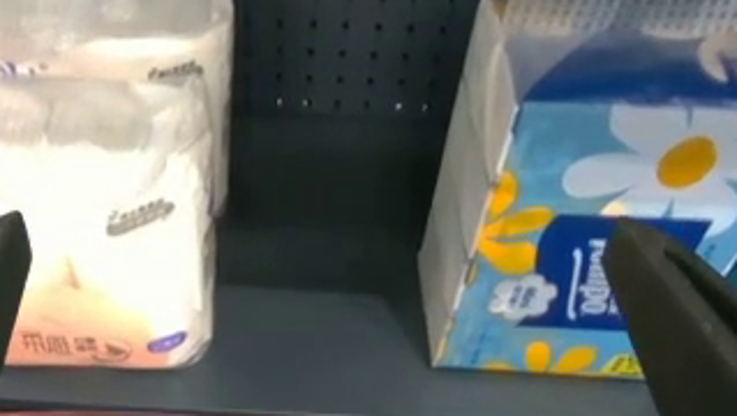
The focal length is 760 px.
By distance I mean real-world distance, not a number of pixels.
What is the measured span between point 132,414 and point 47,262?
0.109 meters

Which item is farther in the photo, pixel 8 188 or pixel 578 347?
pixel 578 347

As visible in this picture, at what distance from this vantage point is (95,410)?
0.411m

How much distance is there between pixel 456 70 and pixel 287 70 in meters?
0.130

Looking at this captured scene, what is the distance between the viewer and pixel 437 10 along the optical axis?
22.55 inches

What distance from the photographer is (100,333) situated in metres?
0.402

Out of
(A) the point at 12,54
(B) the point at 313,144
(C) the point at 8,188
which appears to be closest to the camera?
(C) the point at 8,188

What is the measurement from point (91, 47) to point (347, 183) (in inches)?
8.76

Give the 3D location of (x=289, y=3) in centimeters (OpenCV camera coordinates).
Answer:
(-5.9, -14.8, 55.9)

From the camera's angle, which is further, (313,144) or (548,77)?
(313,144)

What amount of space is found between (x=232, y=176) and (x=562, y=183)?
0.275m

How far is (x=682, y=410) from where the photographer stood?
10.9cm

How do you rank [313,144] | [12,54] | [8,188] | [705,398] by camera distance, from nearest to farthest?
[705,398], [8,188], [12,54], [313,144]

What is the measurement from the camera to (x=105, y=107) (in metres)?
0.370

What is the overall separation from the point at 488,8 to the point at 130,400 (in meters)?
0.287

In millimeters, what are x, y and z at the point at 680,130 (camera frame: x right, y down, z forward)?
(133, -33, 353)

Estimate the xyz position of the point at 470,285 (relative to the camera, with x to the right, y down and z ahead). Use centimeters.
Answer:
(5.2, 4.1, 40.8)

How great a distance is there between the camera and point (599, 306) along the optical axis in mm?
428

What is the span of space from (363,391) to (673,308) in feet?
1.149

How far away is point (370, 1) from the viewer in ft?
1.846

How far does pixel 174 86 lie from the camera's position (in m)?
0.379

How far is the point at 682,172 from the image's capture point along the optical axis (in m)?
0.367

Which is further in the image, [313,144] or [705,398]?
[313,144]
